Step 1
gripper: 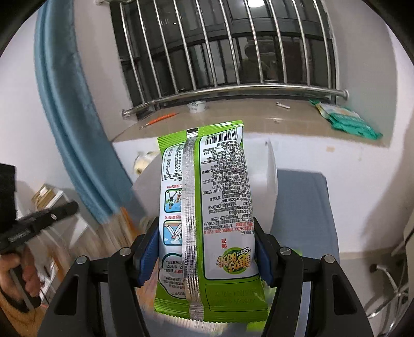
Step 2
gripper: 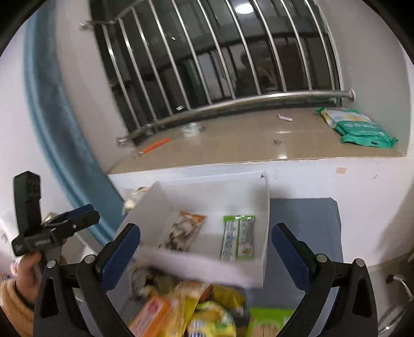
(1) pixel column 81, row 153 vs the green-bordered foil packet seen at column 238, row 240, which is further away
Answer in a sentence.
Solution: It would be pixel column 81, row 153.
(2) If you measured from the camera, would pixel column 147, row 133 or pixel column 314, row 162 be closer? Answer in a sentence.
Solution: Pixel column 314, row 162 is in front.
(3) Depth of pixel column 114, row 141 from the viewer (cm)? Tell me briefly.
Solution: About 75.9 centimeters from the camera.
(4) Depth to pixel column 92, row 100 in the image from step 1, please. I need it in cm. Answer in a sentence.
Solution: Its depth is about 50.1 centimeters.
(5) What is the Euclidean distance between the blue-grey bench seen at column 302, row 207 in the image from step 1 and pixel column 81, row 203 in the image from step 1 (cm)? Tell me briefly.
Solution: Looks like 117.1 centimeters.
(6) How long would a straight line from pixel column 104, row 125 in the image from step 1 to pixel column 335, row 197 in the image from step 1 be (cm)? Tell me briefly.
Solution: Roughly 106.0 centimeters.
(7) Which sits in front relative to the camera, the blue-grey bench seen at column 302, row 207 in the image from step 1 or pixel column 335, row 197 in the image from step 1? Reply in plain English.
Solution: The blue-grey bench seen at column 302, row 207 in the image from step 1, by the look of it.
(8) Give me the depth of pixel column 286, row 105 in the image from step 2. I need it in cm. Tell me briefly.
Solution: Roughly 68.5 centimeters.
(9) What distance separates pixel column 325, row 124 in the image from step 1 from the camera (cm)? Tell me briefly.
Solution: Close to 40.6 centimeters.
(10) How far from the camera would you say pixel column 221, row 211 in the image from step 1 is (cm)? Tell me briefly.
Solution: Around 9.1 centimeters.
